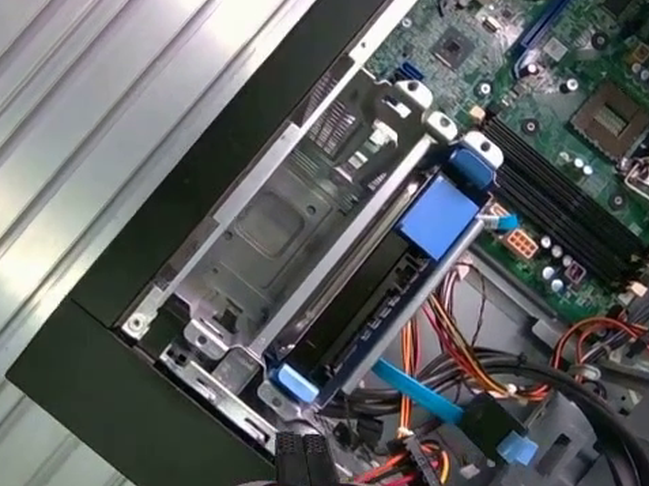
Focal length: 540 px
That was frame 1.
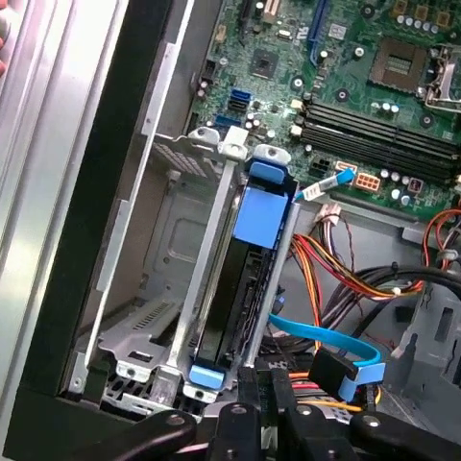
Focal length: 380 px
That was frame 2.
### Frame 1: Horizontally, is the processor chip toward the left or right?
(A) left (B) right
(B) right

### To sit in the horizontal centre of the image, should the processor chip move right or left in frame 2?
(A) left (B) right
(A) left

